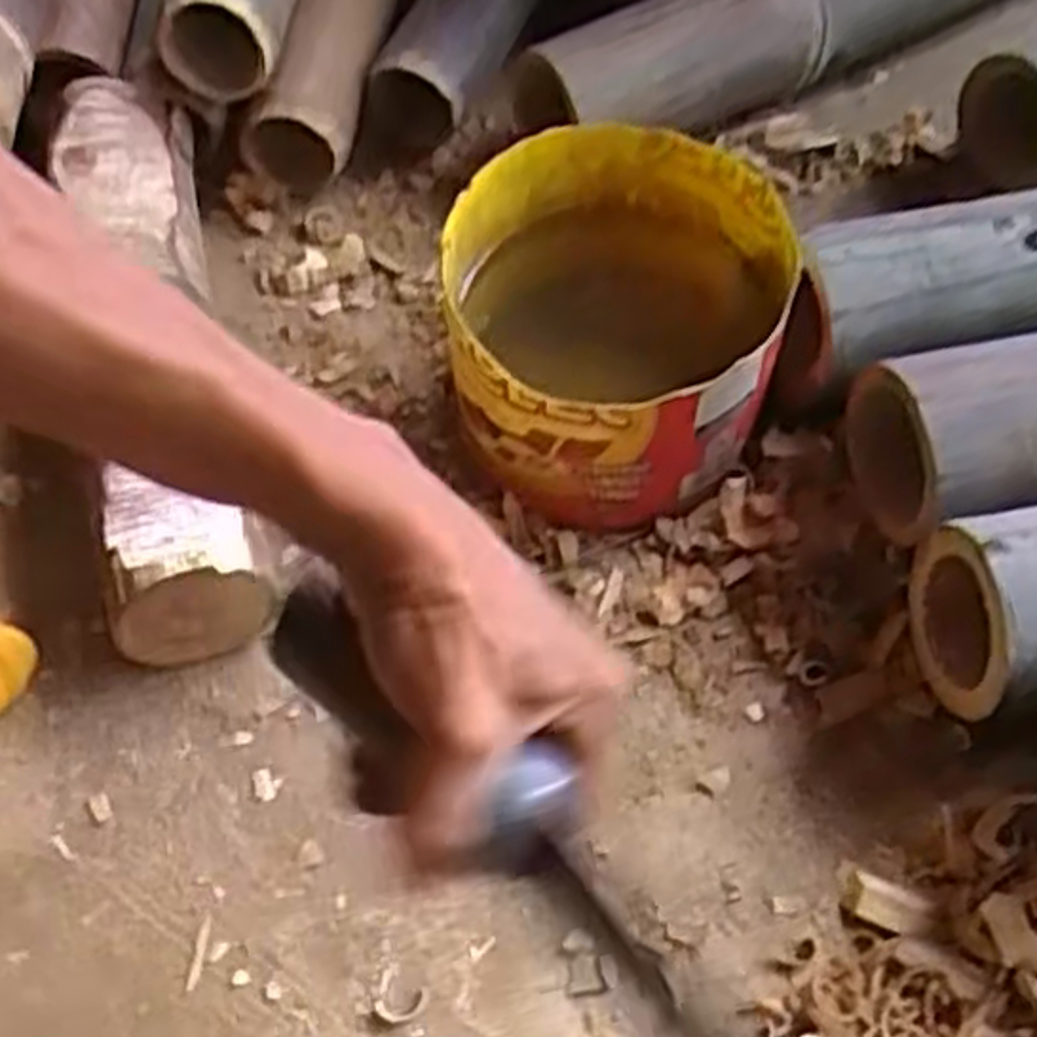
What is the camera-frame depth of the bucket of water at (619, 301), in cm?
56.2
